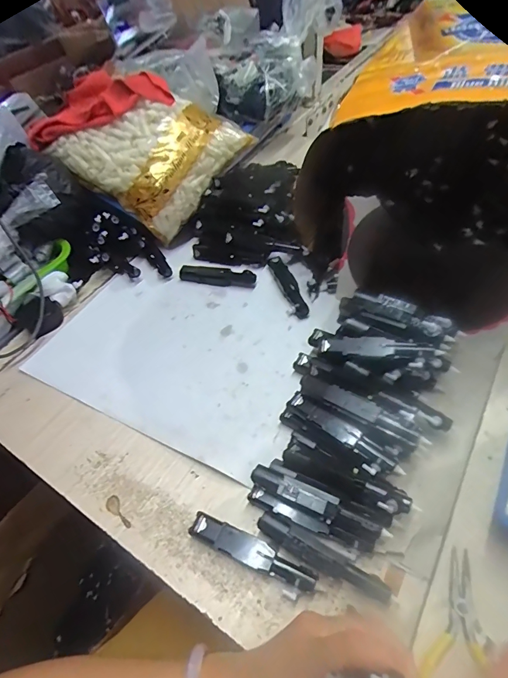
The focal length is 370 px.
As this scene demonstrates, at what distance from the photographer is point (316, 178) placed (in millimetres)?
505

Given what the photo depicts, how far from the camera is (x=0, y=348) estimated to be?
0.526 metres

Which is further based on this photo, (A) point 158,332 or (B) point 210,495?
(A) point 158,332

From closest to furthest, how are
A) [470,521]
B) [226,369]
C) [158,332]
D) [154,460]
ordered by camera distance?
[470,521] < [154,460] < [226,369] < [158,332]

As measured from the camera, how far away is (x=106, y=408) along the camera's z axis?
45.9cm

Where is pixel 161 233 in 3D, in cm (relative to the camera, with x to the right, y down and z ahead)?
(-14.9, -17.0, 60.2)

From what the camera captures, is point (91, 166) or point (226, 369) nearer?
point (226, 369)

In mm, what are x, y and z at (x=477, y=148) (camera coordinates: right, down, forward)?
(275, -234, 457)

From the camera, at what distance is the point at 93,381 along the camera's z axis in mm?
483

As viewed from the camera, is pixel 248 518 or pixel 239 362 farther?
pixel 239 362

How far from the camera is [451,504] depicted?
351 mm

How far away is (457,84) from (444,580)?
1.496 ft

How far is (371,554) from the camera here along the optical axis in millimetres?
337

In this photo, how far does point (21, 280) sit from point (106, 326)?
0.429 ft

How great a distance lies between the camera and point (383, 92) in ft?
1.323

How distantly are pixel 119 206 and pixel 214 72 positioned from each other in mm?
327

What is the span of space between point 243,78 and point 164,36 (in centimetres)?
20.2

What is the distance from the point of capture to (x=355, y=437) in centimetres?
37.0

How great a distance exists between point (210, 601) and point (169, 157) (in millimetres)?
573

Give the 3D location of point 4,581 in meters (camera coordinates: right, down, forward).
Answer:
(-0.454, 0.440, 0.676)

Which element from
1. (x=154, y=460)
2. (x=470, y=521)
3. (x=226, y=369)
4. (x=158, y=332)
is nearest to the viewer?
(x=470, y=521)

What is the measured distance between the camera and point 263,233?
593mm

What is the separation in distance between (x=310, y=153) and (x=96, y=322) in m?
0.380
